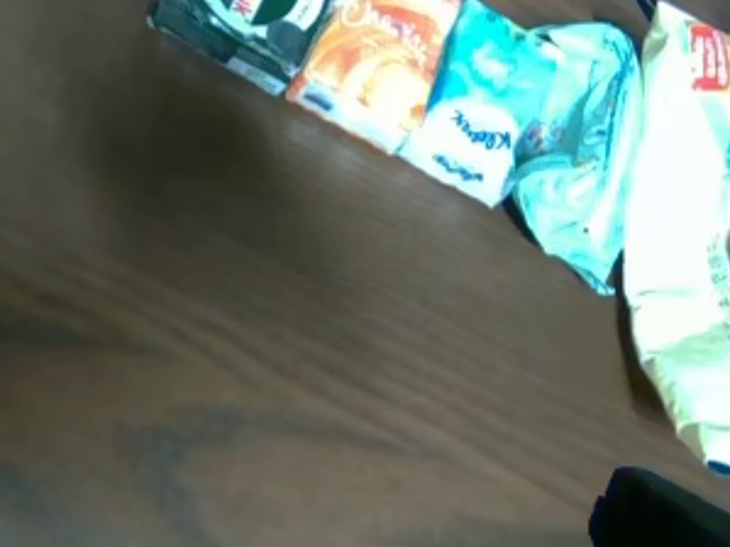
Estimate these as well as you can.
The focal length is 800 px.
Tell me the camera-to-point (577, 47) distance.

~35.1 centimetres

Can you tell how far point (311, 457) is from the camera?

~29.7 centimetres

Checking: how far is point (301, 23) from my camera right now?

~30.2 centimetres

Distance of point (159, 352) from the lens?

~27.7 centimetres

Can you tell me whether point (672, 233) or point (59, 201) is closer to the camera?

point (59, 201)

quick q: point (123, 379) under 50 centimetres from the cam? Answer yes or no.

yes

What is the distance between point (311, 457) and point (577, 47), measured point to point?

~20.3 centimetres

